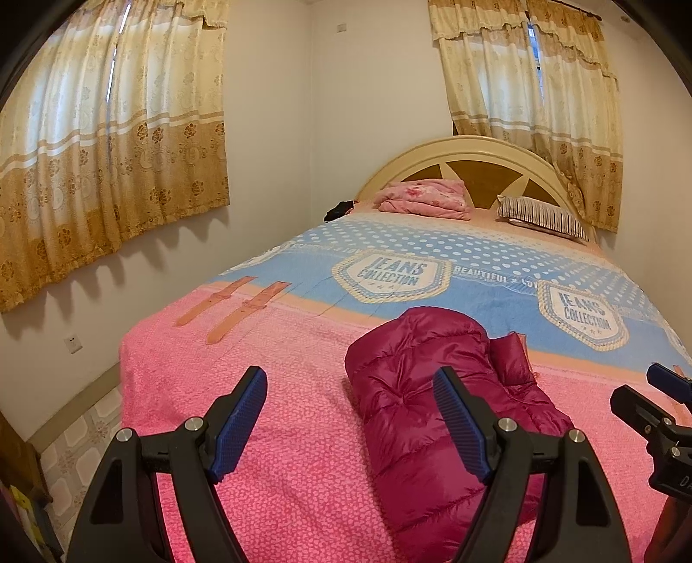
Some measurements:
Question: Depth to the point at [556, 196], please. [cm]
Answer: 131 centimetres

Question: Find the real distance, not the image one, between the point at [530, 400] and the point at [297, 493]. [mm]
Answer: 284 millimetres

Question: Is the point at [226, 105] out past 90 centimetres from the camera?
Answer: yes

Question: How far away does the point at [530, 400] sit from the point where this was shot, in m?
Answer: 0.24 metres

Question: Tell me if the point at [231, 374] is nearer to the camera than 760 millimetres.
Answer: yes

